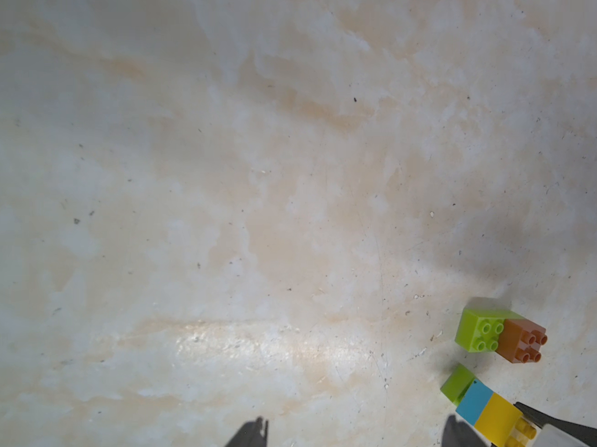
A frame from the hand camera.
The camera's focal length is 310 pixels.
In the actual world, the spot at (481, 329) is how far from the yellow brick at (497, 417), in millimeters? Roughly is fine. 64
400mm — is the yellow brick at (497, 417) closer than that to the camera? yes
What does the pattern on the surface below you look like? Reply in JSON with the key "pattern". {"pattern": "mottled, marble-like"}
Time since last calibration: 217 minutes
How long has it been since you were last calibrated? It has been 217 minutes since my last calibration.
I want to know how far the spot at (481, 329) is from the camera. Measure in millimeters. Roughly is fine. 235
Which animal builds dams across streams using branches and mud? The beaver.
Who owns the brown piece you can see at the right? Can't tell from the photo.
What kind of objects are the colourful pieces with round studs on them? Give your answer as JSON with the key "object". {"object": "toy building bricks"}
